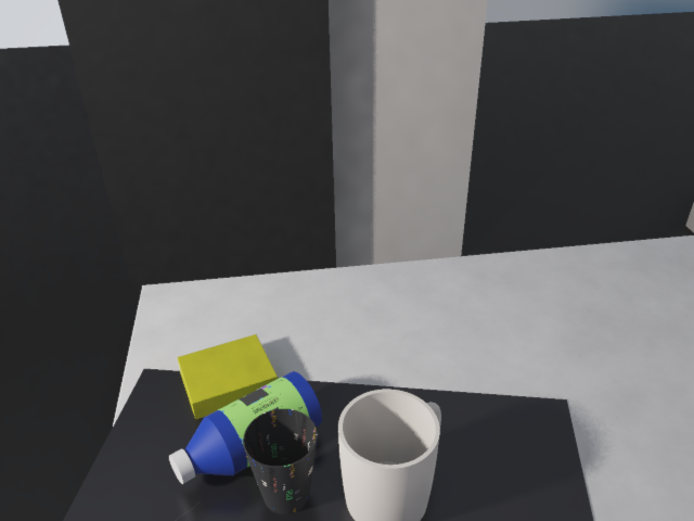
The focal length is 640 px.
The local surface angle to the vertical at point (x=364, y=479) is 1°.
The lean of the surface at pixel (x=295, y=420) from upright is 6°.
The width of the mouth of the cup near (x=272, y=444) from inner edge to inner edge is 7 cm.
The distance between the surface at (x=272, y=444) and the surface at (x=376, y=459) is 11 cm.
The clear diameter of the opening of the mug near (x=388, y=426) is 8 cm.
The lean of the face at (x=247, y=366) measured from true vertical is 90°.
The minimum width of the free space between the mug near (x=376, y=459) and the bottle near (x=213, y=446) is 6 cm.
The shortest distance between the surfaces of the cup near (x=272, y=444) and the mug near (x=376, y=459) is 2 cm.
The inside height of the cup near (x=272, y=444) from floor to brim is 8 cm.
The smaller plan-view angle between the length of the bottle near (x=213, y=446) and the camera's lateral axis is 37°.
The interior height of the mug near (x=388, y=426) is 10 cm.
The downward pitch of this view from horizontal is 35°.
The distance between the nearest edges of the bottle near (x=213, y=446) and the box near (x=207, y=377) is 2 cm.
